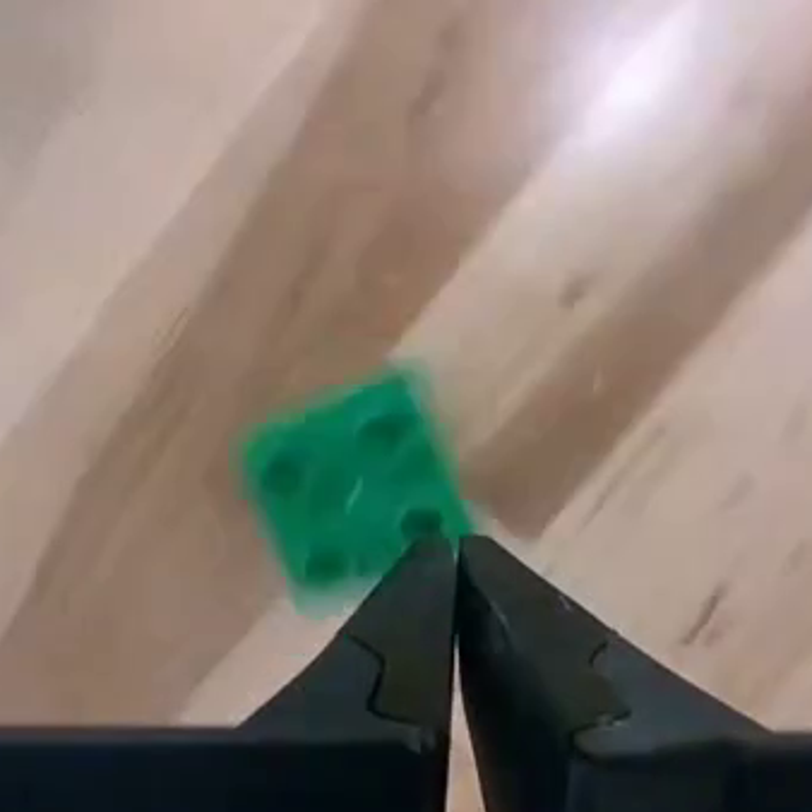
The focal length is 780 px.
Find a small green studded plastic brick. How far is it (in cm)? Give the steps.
Location: (347, 467)
Edge pixels: (265, 521), (445, 454)
Apparent size = sqrt((445 - 265)^2 + (521 - 454)^2) = 192 px
Actual size ≈ 3.1 cm
Distance = focal length * actual size / apparent size = 780 * 3.1 / 192 = 12.6 cm
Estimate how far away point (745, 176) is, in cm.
13.6
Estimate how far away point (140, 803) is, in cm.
3.4
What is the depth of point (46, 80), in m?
0.129
